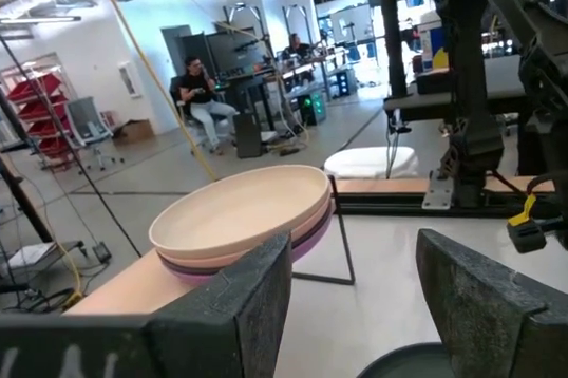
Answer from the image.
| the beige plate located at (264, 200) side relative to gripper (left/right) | Left |
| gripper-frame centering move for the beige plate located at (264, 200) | Left by 8.3 centimeters, down by 9.4 centimeters |
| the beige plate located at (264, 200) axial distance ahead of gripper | 28.4 centimeters |
